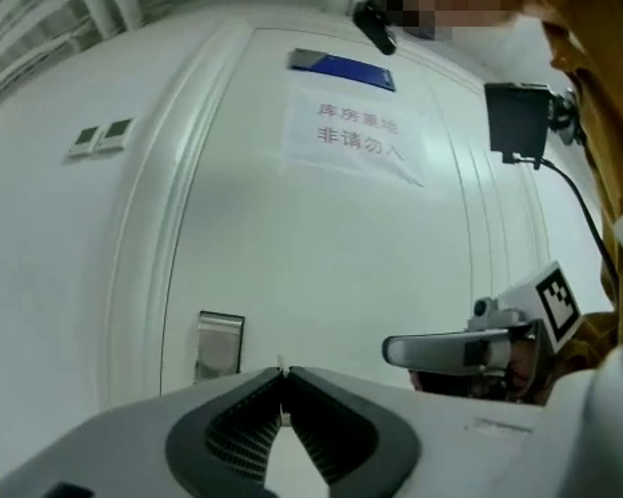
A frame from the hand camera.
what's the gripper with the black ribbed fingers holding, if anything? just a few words nothing, it's empty
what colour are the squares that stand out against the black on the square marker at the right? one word white
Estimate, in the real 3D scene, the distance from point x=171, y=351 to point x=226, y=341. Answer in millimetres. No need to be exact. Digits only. 95
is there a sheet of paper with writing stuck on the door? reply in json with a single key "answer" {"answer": "yes"}
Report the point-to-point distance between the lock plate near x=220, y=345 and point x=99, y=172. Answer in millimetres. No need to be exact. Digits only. 438
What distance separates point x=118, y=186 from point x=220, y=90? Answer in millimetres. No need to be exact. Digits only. 314
